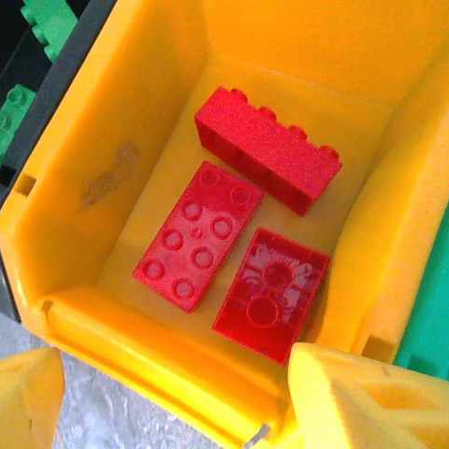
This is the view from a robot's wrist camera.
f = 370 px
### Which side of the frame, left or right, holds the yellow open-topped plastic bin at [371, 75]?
right

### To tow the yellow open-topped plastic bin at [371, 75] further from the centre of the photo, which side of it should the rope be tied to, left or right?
right

